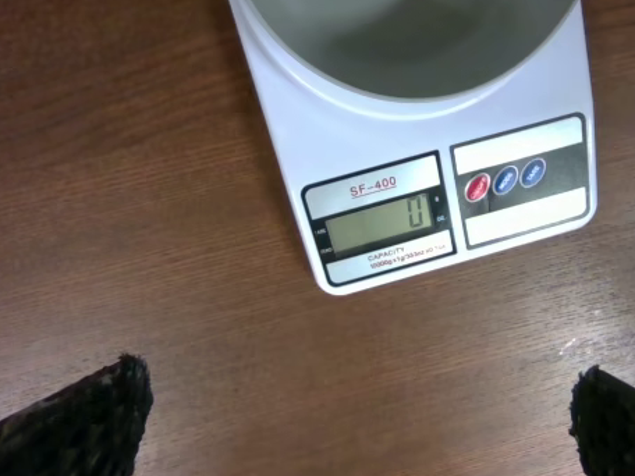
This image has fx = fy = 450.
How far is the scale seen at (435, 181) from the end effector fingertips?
approx. 14.2cm
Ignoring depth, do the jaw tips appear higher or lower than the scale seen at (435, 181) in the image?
lower
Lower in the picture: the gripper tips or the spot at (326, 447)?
the spot at (326, 447)
